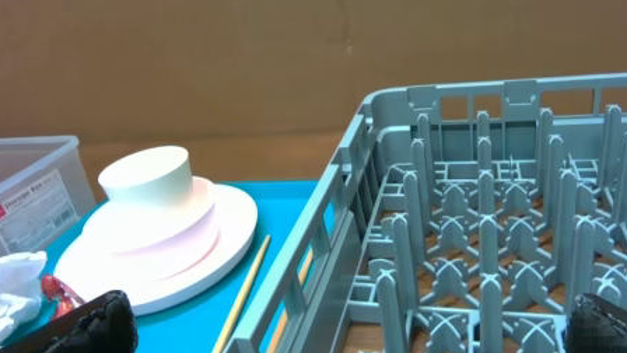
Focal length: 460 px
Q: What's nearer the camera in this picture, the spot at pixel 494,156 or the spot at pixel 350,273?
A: spot at pixel 350,273
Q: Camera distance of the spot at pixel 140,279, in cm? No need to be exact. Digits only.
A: 40
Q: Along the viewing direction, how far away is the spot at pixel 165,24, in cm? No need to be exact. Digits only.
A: 64
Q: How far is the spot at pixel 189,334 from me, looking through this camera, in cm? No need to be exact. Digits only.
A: 36
